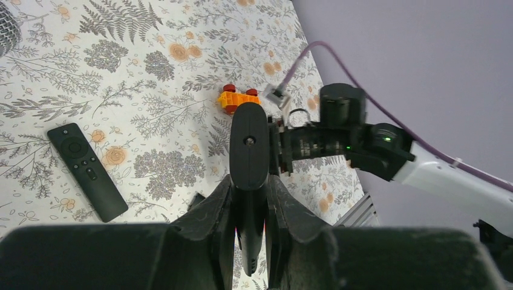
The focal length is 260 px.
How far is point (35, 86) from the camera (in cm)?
36.4
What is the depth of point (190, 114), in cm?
51.6
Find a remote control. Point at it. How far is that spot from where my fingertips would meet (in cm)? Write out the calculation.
Where the fingertips would meet: pixel (253, 180), depth ≈ 14.9 cm
Remote control: pixel (66, 137), depth ≈ 36.4 cm
Forward = object depth - fingertip depth = 36.4 - 14.9 = 21.5 cm
Right of the fingertips ≈ -26.8 cm
Down from the fingertips ≈ -3.3 cm
Distance = √(forward² + right² + down²) = √(21.5² + (-26.8)² + (-3.3)²) = 34.5 cm
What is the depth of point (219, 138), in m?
0.548
